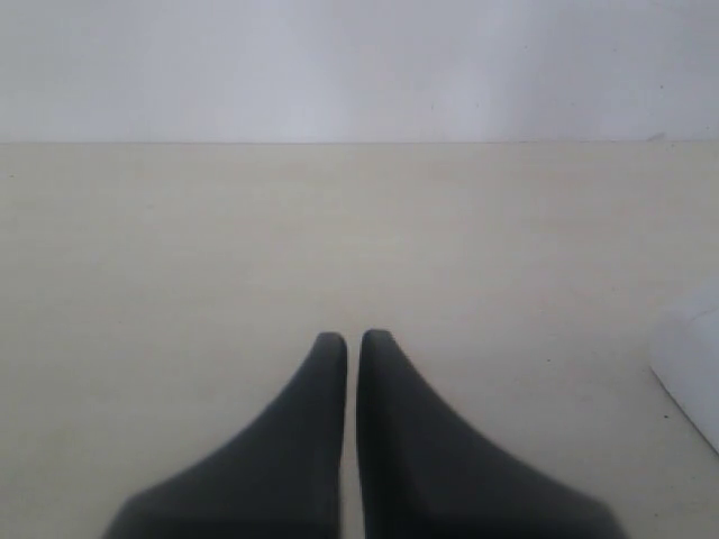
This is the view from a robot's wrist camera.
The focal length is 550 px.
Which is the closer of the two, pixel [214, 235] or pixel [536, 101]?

Pixel [214, 235]

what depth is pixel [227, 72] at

60.8 centimetres

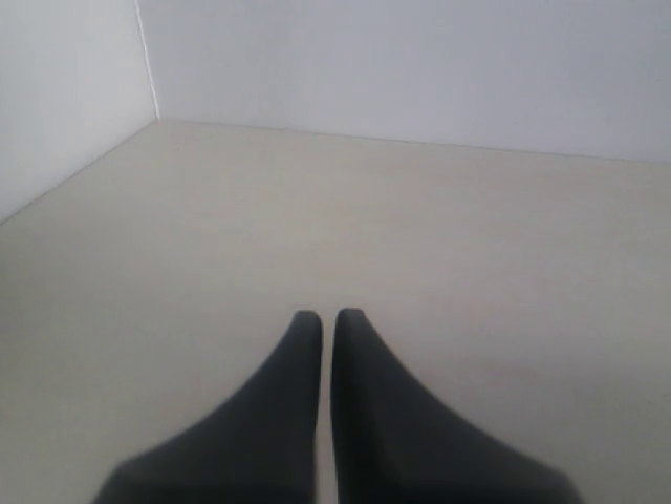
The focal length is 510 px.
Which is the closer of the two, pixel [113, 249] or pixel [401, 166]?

Pixel [113, 249]

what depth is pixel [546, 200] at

54.4 centimetres

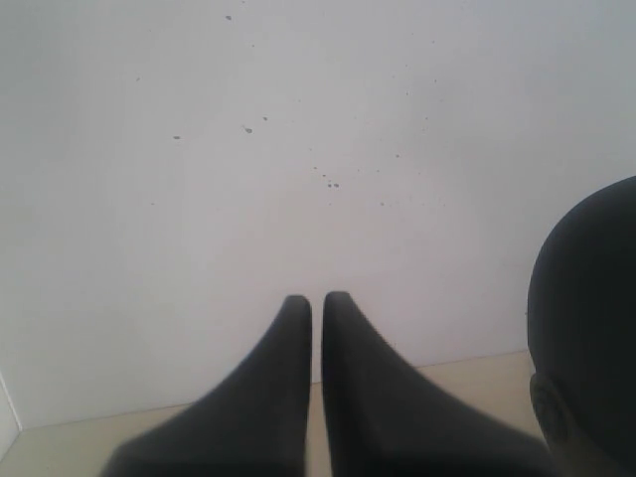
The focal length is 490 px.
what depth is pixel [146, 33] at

60.7 centimetres

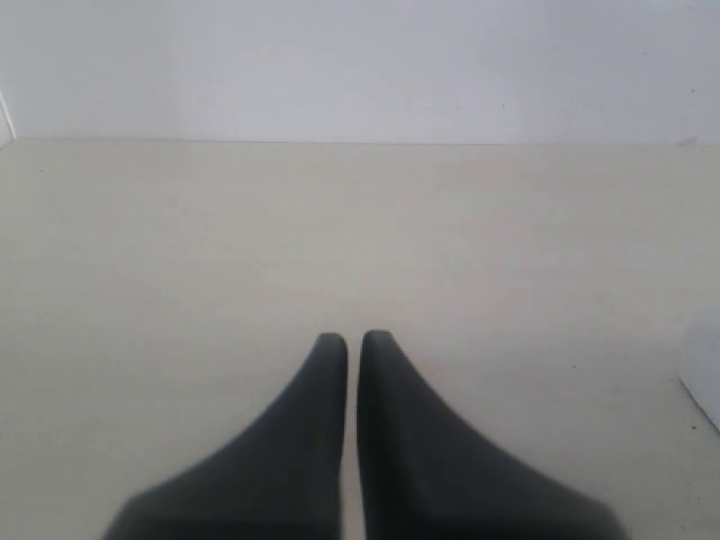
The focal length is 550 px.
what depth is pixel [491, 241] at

47.5 centimetres

